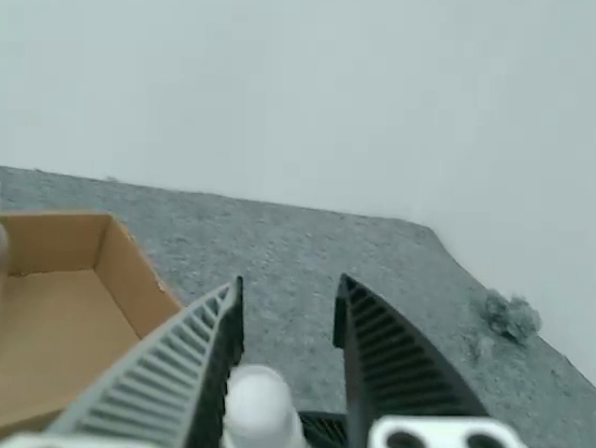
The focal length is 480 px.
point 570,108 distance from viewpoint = 67.1 cm.
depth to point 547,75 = 69.3 cm.
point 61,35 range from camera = 45.9 cm.
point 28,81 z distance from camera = 47.3 cm.
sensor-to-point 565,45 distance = 66.6 cm.
